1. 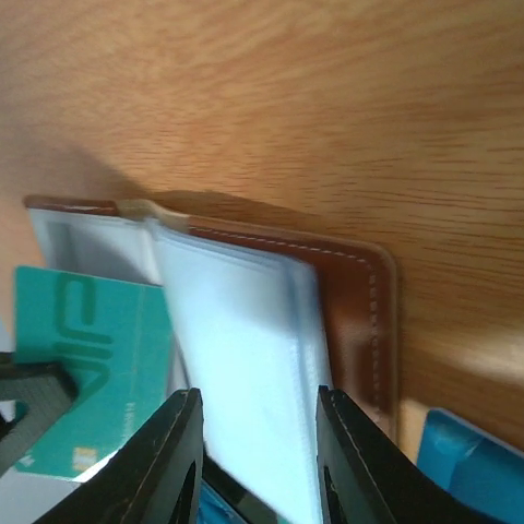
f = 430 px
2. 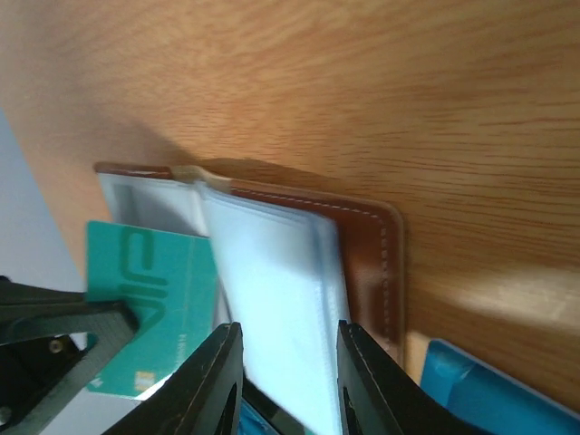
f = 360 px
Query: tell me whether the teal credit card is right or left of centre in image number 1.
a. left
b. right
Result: a.
